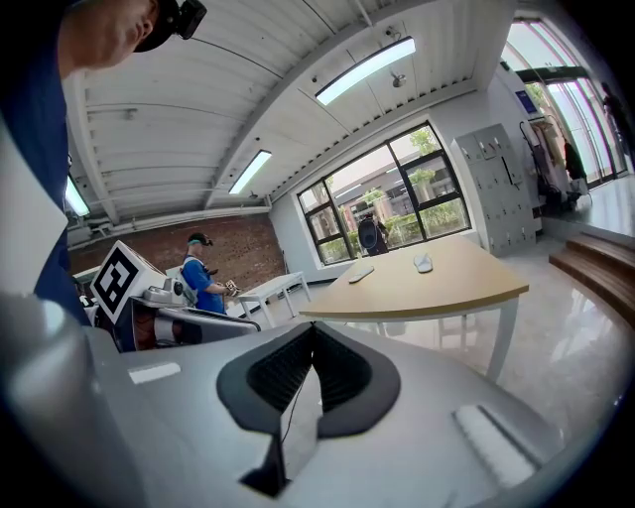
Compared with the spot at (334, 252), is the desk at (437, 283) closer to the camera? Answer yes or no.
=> yes
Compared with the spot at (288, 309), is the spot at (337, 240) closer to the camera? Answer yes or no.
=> no
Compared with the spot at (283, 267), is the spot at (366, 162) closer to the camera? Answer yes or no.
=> yes
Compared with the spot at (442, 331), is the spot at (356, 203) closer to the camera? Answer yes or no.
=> no
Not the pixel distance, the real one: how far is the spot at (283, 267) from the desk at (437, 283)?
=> about 4.11 meters
